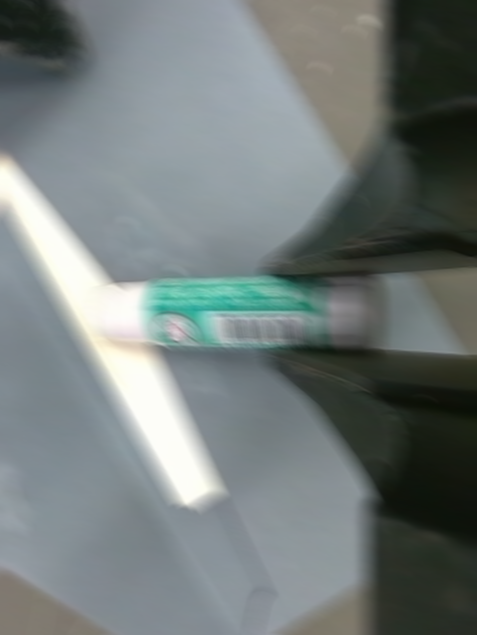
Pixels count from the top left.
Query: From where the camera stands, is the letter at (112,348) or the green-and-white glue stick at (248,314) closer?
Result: The green-and-white glue stick
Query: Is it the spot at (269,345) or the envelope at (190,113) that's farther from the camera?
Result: The envelope at (190,113)
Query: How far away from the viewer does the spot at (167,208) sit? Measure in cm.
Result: 16.0 centimetres
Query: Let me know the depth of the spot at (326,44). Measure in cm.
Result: 16.4 centimetres
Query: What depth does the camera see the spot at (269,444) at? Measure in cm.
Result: 16.4 centimetres
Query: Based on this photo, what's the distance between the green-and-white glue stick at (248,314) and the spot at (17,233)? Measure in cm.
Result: 8.3 centimetres
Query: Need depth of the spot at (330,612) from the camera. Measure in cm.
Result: 16.7 centimetres
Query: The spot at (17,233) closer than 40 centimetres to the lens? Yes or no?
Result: Yes
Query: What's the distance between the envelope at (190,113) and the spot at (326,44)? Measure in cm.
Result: 4.9 centimetres
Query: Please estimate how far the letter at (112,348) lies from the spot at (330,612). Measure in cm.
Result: 11.2 centimetres
